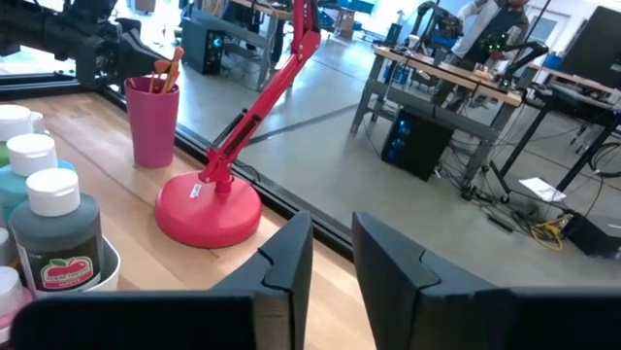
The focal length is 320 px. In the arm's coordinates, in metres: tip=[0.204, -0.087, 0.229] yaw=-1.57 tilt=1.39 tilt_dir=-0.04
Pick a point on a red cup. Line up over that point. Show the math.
Red cup: pixel (151, 107)
Where the gripper would land: below the image
Error right in the image ≈ -0.216 m
Error up in the image ≈ 0.356 m
Image right, in the arm's axes = (cos(yaw), sin(yaw)) = (cos(-1.57), sin(-1.57)) = (0.001, -1.000)
Image up, in the arm's axes = (-sin(yaw), cos(yaw)) = (1.000, 0.001)
Move = error right * image right + error up * image up = -0.216 * (0.001, -1.000) + 0.356 * (1.000, 0.001) = (0.356, 0.216) m
Goal = tip + move = (0.204, -0.087) + (0.356, 0.216) = (0.560, 0.129) m
Length of the move = sqrt(0.356^2 + 0.216^2) = 0.416 m
Lined up already (within 0.02 m)? 0.416 >= 0.02, so no
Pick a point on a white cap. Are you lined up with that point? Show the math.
White cap: pixel (52, 186)
Where the gripper would land: below the image
Error right in the image ≈ -0.164 m
Error up in the image ≈ 0.085 m
Image right, in the arm's axes = (cos(yaw), sin(yaw)) = (cos(-1.57), sin(-1.57)) = (0.001, -1.000)
Image up, in the arm's axes = (-sin(yaw), cos(yaw)) = (1.000, 0.001)
Move = error right * image right + error up * image up = -0.164 * (0.001, -1.000) + 0.085 * (1.000, 0.001) = (0.085, 0.164) m
Goal = tip + move = (0.204, -0.087) + (0.085, 0.164) = (0.289, 0.077) m
Length of the move = sqrt(0.085^2 + 0.164^2) = 0.185 m
Lined up (within 0.02 m)? 0.185 >= 0.02, so no
